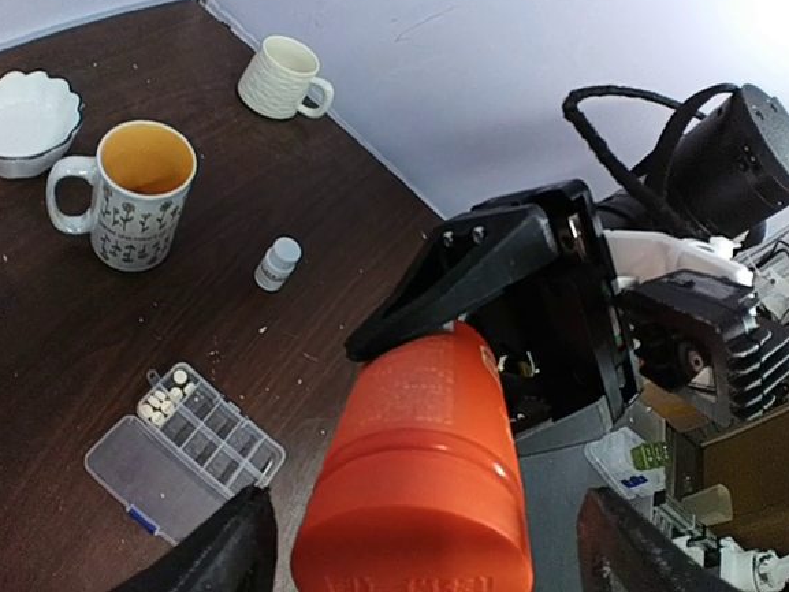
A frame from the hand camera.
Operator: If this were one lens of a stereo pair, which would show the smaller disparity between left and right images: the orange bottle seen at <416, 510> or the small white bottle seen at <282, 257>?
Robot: The small white bottle
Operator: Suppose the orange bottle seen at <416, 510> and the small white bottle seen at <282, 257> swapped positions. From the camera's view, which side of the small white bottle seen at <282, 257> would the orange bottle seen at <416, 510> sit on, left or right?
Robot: Left
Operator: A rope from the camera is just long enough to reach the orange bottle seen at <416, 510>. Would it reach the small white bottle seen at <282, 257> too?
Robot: No
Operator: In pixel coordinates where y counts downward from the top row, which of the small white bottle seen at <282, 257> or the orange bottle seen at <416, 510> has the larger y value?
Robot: The orange bottle
